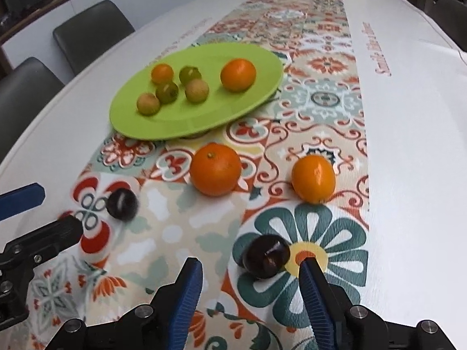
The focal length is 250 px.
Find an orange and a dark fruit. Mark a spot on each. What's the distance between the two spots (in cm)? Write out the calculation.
Orange: at (216, 167), depth ≈ 17.7 cm
Dark fruit: at (266, 256), depth ≈ 14.4 cm
Difference in the image plane ≈ 6.5 cm
Depth difference = 17.7 - 14.4 = 3.3 cm
Straight-line distance = sqrt(difference in the image plane^2 + depth difference^2) = sqrt(6.5^2 + 3.3^2) = 7.3 cm
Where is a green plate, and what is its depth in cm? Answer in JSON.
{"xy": [177, 119], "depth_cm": 25.5}
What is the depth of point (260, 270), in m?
0.14
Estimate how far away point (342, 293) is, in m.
0.09
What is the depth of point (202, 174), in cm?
17.9
